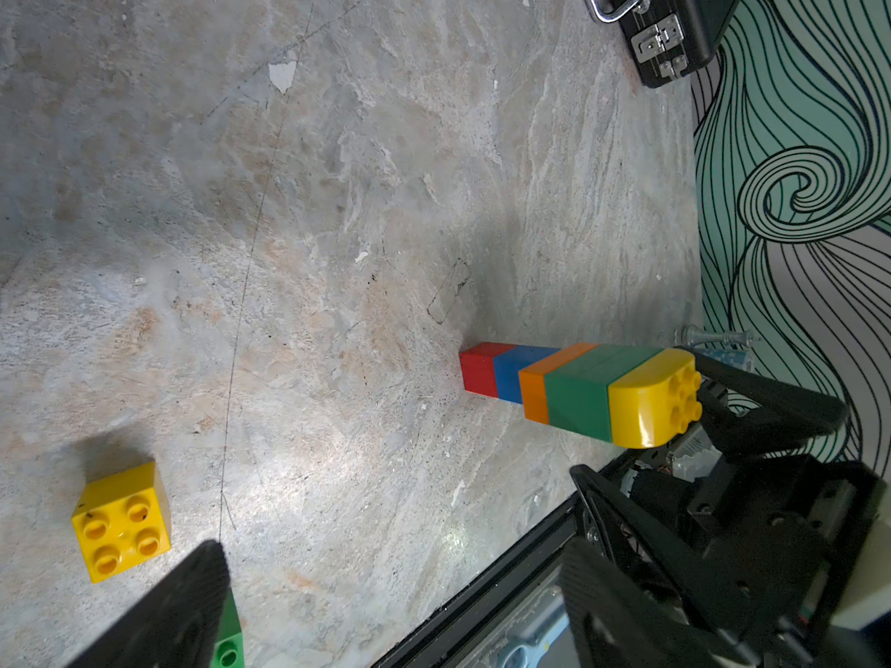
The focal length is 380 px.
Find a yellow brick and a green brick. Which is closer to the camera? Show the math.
Yellow brick: at (123, 506), depth ≈ 17.2 cm
Green brick: at (576, 386), depth ≈ 21.3 cm
Depths: 17.2 < 21.3
Closer: yellow brick
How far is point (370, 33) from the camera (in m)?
0.26
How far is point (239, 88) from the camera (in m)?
0.22
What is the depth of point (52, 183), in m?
0.18
